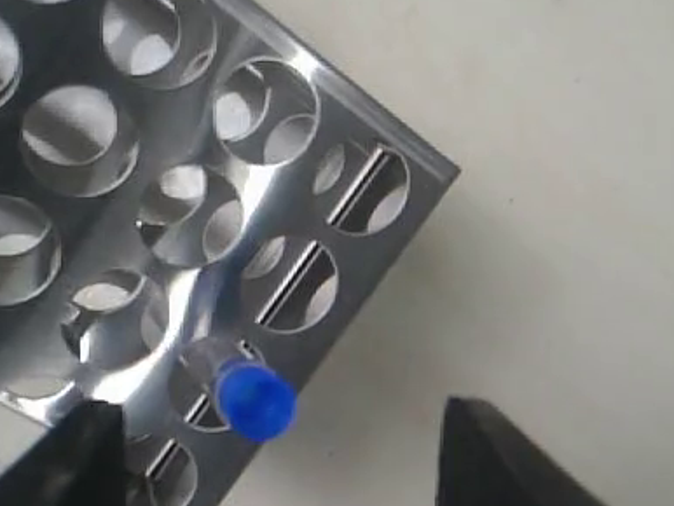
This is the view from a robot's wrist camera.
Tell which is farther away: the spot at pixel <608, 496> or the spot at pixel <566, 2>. That would be the spot at pixel <608, 496>.
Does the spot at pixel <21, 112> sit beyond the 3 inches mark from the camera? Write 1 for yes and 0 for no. 1
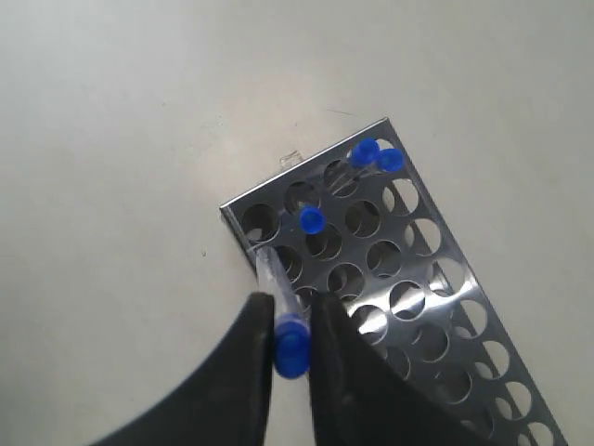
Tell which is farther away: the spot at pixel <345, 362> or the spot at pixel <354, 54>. That would be the spot at pixel <354, 54>.
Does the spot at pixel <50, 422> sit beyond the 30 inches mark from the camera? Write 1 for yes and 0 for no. 0
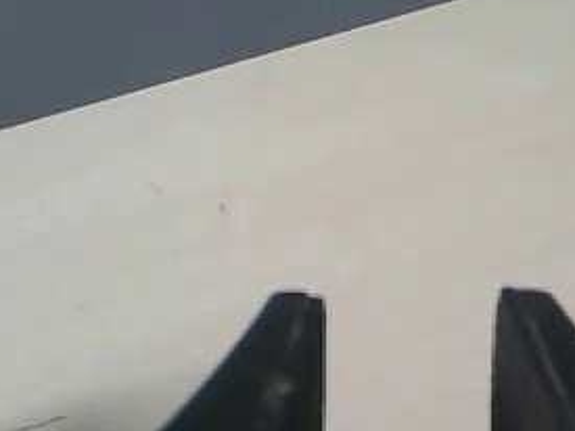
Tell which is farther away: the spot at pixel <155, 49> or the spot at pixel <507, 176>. That would be the spot at pixel <155, 49>.
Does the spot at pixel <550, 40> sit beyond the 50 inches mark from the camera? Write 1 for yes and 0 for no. 0
